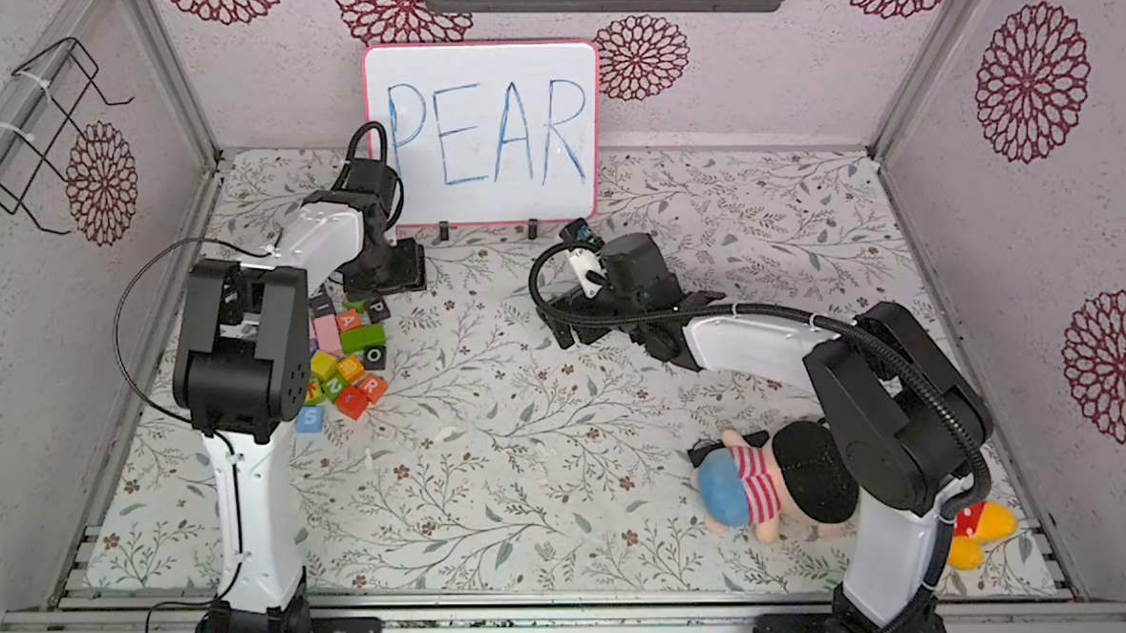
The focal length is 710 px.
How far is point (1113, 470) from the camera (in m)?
0.809
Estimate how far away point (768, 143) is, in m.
1.281
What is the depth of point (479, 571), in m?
0.812
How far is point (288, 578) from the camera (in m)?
0.656
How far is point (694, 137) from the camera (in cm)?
128.1
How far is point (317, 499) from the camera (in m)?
0.862
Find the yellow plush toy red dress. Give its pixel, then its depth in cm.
(978, 524), 79.4 cm
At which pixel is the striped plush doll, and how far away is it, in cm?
(787, 481), 80.6 cm
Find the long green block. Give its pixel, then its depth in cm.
(354, 341), 99.5 cm
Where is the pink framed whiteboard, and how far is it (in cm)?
(474, 135), 107.0 cm
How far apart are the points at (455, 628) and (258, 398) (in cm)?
40.6
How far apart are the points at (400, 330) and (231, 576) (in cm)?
42.5
